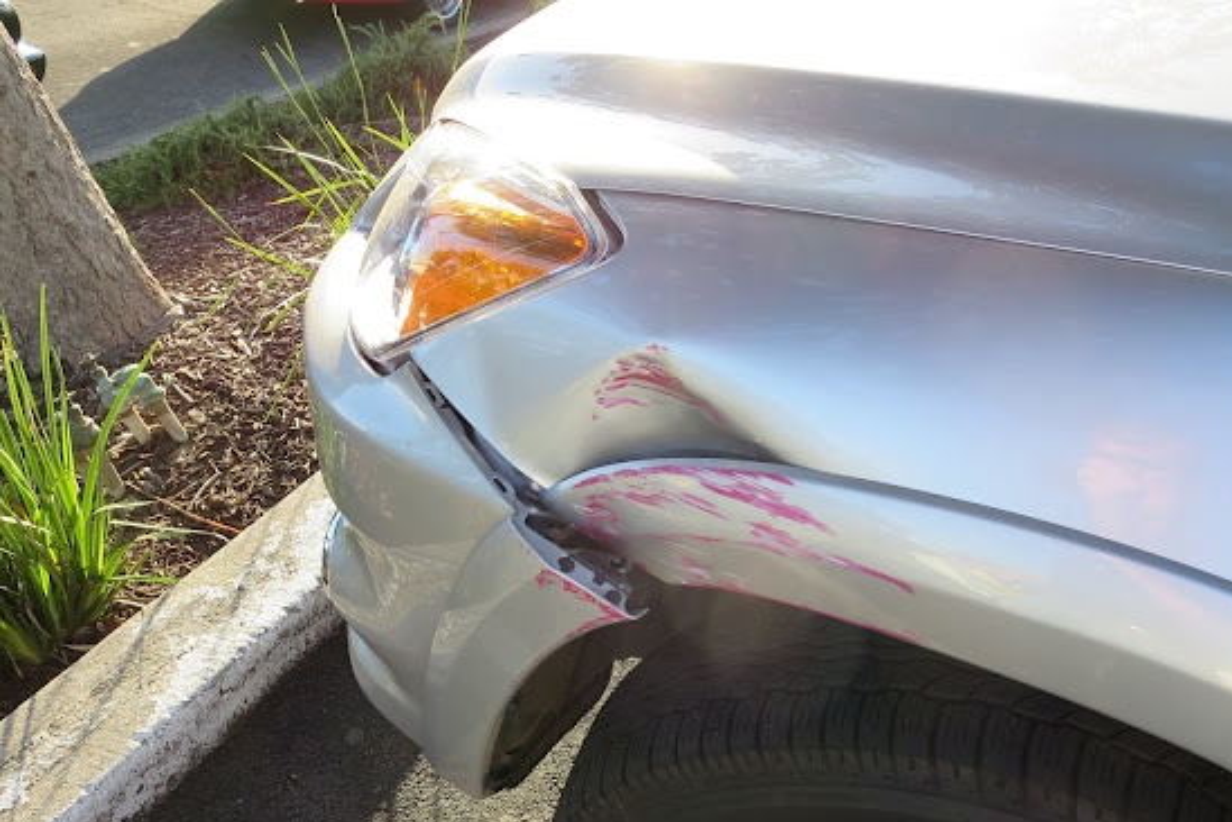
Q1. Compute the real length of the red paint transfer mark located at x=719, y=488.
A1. 29.0 centimetres.

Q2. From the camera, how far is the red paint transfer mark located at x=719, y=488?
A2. 135.3 centimetres.

